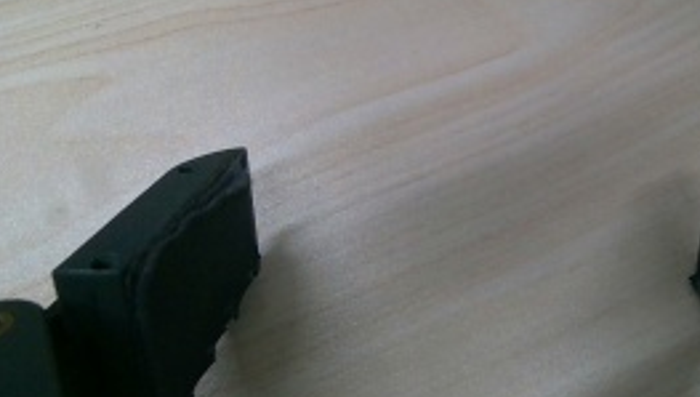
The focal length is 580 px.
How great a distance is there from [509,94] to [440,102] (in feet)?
0.05

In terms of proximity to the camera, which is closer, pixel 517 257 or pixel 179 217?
pixel 179 217

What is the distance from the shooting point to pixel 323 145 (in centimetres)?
11.9

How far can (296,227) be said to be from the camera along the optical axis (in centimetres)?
11.3

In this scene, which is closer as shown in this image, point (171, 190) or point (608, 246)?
point (171, 190)

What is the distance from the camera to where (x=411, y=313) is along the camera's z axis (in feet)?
0.34

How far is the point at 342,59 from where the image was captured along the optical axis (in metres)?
0.13

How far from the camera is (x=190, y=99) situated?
128mm

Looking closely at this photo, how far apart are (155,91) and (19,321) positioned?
7.2cm

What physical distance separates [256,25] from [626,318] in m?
0.10

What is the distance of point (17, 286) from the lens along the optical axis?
0.375 ft

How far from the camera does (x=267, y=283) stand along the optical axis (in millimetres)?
109

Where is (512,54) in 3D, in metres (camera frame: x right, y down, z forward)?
(0.036, -0.032, 0.123)

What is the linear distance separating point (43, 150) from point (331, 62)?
61mm

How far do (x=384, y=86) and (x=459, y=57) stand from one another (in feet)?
0.06

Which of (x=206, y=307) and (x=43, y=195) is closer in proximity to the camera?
(x=206, y=307)

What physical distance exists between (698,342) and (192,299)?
8.2cm

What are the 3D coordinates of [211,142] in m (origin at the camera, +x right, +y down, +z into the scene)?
(-0.028, -0.012, 0.123)

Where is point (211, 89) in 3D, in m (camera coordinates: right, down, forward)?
(-0.029, -0.024, 0.128)

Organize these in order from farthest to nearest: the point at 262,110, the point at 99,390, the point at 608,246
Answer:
the point at 262,110, the point at 608,246, the point at 99,390

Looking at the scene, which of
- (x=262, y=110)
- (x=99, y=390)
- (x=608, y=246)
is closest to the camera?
(x=99, y=390)

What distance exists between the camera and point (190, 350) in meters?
0.08

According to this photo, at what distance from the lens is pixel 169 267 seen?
7.1cm
